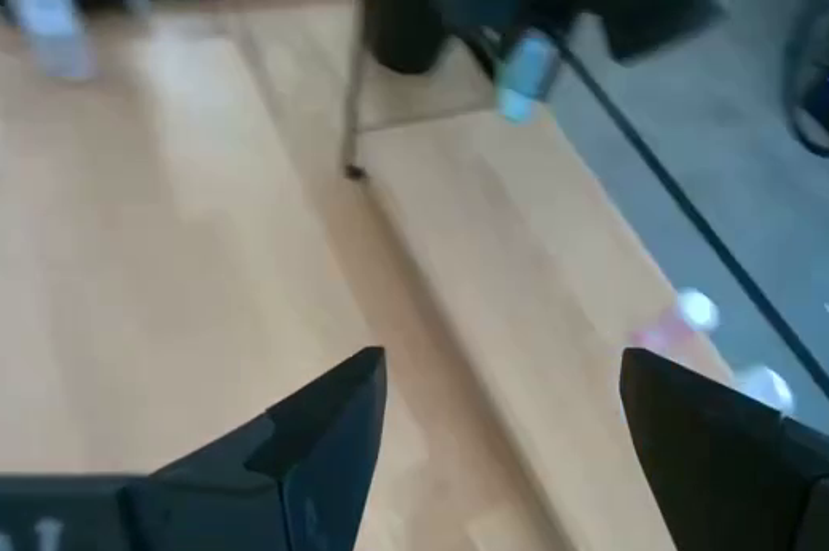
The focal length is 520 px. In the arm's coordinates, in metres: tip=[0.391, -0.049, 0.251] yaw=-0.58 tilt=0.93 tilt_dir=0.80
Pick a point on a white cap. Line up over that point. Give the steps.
White cap: pixel (697, 309)
Going straight down, the gripper lands at: (366, 521)
Offset right in the picture ≈ 0.199 m
Offset up in the picture ≈ 0.125 m
Picture right, in the arm's axes = (cos(yaw), sin(yaw)) = (cos(-0.58), sin(-0.58)) = (0.836, -0.548)
Picture up, in the arm's axes = (-sin(yaw), cos(yaw)) = (0.548, 0.836)
Move = offset right · picture right + offset up · picture up = 0.199 · (0.836, -0.548) + 0.125 · (0.548, 0.836) = (0.235, -0.005) m
Goal = tip + move = (0.391, -0.049) + (0.235, -0.005) = (0.626, -0.054) m
Length of the move = √(0.235² + (-0.005)²) = 0.235 m
Lined up before the move (within 0.02 m)? 0.235 ≥ 0.02, so no
